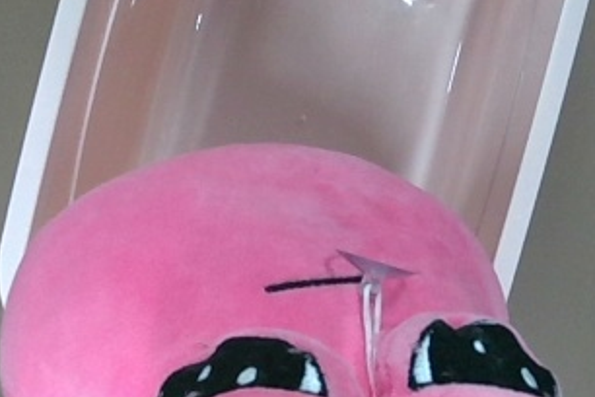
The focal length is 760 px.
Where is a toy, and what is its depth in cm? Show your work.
Position in the image: (273, 314)
Endpoints: (3, 337), (533, 358)
Size in the image = √((533 - 3)² + (358 - 337)²) = 530 px
Actual size ≈ 16.0 cm
Depth = focal length · actual size / size in the image = 760 · 16.0 / 530 = 22.9 cm
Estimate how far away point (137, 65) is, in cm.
44.2
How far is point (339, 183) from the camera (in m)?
0.251
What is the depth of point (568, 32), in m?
0.359
